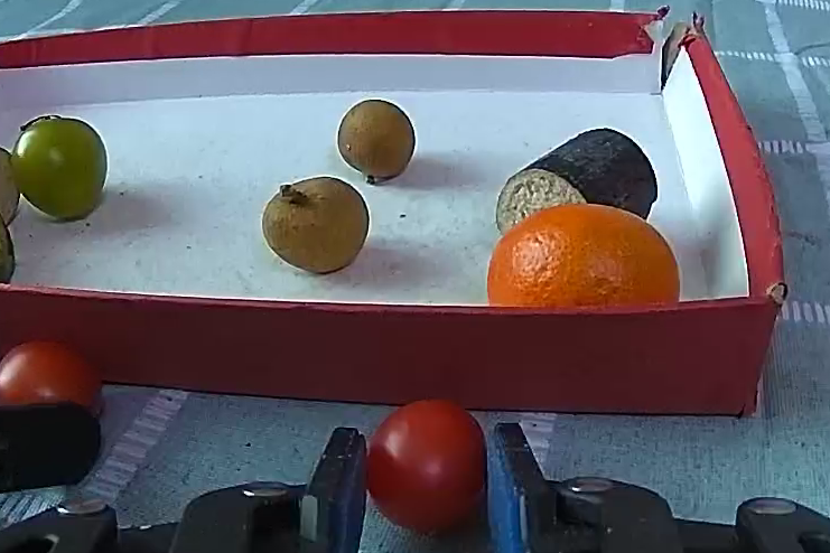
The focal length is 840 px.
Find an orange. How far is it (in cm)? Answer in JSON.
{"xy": [579, 254], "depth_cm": 18.5}
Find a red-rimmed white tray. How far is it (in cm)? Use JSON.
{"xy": [255, 335], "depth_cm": 18.3}
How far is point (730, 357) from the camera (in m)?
0.179
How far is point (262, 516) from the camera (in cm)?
9.3
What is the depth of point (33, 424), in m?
0.162
